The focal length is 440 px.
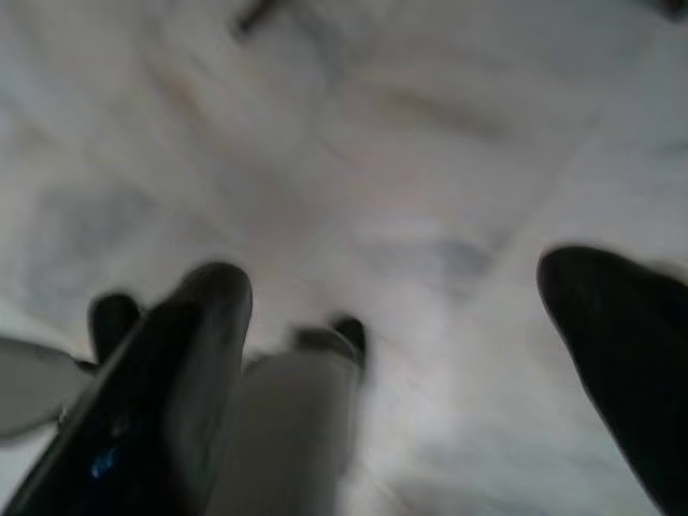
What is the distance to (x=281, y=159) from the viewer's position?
2.043ft

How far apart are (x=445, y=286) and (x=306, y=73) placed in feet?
1.187

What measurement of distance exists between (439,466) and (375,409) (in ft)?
0.381

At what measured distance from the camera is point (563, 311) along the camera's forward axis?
0.298 ft

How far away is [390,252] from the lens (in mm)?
610

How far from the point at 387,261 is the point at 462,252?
0.346 feet

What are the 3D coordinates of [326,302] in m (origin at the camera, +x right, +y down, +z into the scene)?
(-0.027, 0.067, 0.613)

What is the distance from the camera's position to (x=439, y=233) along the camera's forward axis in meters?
0.609

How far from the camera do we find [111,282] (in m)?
0.629

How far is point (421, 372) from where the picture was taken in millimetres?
603

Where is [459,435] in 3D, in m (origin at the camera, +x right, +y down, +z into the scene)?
(0.157, 0.249, 0.598)

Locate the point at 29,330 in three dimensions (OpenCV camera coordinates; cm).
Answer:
(-46.3, 11.1, 63.4)

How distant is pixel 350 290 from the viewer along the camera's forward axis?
0.612 m

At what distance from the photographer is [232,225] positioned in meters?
0.624

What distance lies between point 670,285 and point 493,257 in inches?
21.83

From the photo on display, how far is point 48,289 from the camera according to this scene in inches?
24.92

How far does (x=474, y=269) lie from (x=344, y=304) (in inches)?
7.39

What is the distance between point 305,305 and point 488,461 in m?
0.330
